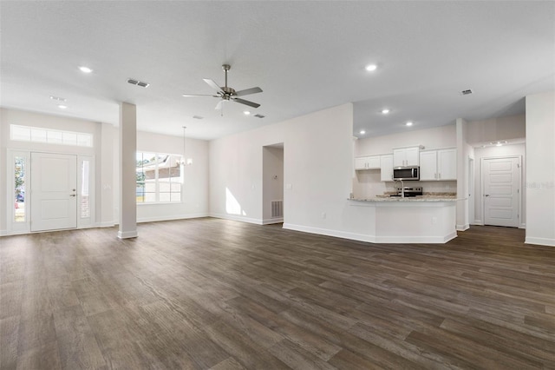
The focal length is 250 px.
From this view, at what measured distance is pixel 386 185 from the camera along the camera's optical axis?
28.6 feet

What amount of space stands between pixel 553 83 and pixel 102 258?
27.6 feet

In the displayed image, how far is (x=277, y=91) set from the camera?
4.92 meters

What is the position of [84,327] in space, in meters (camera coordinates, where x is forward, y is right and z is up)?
(2.09, -1.61, -1.19)

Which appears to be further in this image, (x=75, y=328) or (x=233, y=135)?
(x=233, y=135)

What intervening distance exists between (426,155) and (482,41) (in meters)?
4.90

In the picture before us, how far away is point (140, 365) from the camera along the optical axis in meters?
1.63

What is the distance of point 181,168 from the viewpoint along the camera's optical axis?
942cm

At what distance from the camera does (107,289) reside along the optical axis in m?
2.88

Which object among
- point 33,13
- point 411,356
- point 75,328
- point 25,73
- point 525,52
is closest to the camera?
point 411,356

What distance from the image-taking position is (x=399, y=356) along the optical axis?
1.72 metres

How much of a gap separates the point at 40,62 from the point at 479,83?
7.21m

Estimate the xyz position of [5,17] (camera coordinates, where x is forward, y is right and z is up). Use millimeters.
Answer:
(2729, -2957, 1816)

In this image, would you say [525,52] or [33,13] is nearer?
[33,13]

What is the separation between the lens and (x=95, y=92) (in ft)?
16.2

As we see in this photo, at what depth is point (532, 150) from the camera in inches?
200

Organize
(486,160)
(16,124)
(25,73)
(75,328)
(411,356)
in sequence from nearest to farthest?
(411,356) < (75,328) < (25,73) < (16,124) < (486,160)

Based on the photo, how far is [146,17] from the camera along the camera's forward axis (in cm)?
276

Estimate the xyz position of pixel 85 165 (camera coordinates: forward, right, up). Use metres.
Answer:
(7.20, -5.52, 0.56)

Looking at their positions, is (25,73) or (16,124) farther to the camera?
(16,124)

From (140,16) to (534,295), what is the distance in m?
5.21

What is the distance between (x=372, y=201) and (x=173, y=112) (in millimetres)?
5167

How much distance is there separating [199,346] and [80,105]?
6.35 metres
